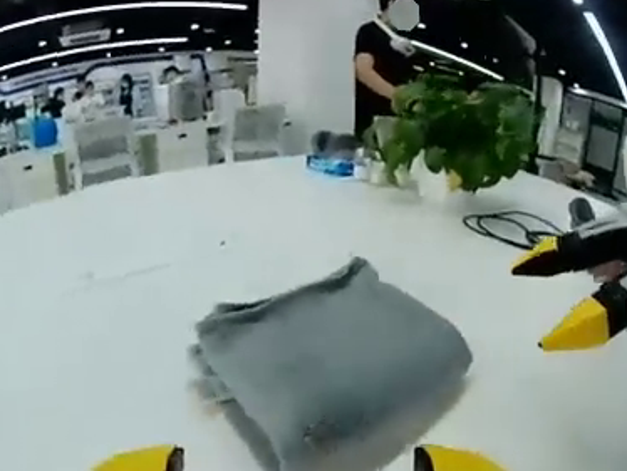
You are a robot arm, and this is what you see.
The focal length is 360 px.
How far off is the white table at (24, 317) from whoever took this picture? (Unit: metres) 0.316 metres.
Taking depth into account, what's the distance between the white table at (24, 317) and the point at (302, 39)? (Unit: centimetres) 344.2 centimetres.
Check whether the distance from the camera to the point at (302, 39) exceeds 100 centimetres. Yep.
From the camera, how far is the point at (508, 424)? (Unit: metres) 0.227 metres.
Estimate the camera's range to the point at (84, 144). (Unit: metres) 2.169 metres.
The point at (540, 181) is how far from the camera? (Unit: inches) 55.0 inches.
